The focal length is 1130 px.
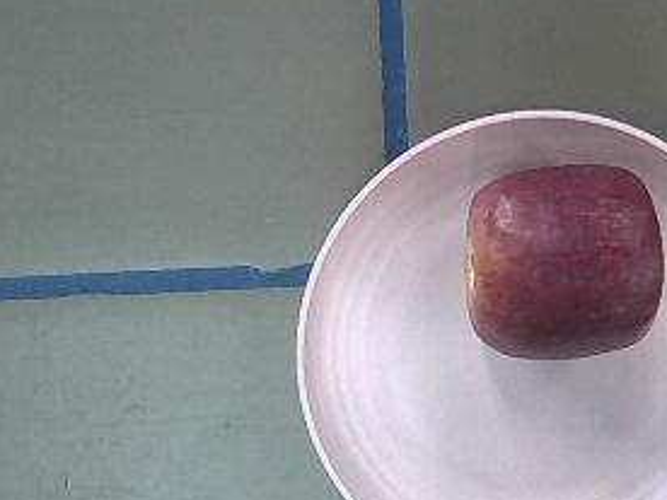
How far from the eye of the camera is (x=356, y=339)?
0.471 metres

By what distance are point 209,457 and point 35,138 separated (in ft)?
0.502

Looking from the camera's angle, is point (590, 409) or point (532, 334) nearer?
point (532, 334)

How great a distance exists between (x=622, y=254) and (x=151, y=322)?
203mm

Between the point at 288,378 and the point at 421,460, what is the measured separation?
0.220ft

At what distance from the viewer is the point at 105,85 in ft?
1.575

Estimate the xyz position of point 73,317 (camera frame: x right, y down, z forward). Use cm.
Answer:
(-11.1, 2.9, 48.7)

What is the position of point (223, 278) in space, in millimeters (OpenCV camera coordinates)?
(-46, 13, 483)

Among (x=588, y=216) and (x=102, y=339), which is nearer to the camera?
(x=588, y=216)

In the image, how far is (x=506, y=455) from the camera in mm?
476

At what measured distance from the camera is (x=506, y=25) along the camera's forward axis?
1.543 feet

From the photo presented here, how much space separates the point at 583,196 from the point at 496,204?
30 mm

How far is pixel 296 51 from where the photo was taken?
475mm

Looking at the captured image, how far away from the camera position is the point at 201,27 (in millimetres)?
477

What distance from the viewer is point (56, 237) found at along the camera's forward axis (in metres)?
0.485

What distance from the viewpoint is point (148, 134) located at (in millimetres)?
480

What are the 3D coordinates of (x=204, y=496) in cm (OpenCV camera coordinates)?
(-5.7, 10.8, 48.9)

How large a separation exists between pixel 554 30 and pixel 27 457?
28.8 cm

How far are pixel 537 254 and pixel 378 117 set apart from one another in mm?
112

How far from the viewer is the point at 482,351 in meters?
0.474

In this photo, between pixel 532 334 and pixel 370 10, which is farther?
pixel 370 10
